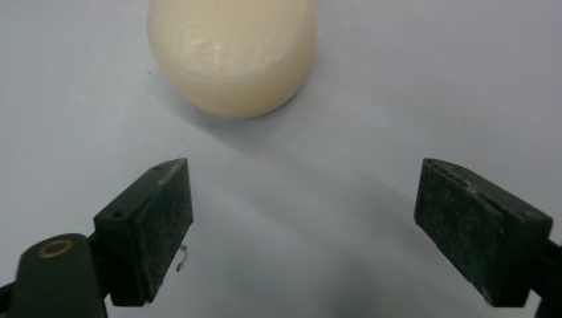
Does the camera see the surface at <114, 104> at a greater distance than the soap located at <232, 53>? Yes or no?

Yes.

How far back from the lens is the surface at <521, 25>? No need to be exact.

Around 124mm.

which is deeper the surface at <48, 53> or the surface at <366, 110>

The surface at <48, 53>.

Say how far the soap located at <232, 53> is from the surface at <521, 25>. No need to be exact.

Around 125mm.

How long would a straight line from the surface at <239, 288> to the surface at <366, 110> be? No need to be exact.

Around 92mm.

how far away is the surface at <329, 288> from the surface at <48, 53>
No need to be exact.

Around 179mm.

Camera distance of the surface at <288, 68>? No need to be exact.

Around 102mm.

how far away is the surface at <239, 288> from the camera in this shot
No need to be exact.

Around 117mm.

